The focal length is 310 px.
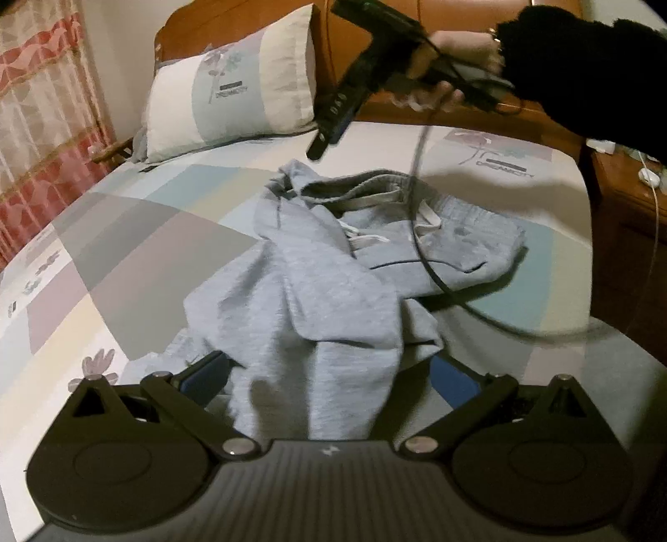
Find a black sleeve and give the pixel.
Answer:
[584,71]

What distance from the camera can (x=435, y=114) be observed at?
0.62m

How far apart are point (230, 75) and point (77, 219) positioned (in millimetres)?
680

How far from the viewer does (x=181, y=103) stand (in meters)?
0.75

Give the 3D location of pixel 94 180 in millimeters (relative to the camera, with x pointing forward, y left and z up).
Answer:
(1741, 1760, 742)

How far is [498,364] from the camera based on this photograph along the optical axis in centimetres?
23.4

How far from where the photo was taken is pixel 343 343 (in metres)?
0.18

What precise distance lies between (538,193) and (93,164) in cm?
254.6

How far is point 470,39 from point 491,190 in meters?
0.24

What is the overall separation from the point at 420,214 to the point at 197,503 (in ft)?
1.24

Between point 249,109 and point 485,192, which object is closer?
point 485,192

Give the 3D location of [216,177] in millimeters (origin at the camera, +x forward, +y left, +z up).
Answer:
(633, 256, 227)

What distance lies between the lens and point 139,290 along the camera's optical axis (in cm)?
39.6

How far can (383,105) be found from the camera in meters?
0.68

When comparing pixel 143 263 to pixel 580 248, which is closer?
pixel 580 248

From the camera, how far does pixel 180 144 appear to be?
0.82 meters

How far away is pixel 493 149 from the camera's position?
507 millimetres

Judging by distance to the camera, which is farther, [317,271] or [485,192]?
[485,192]
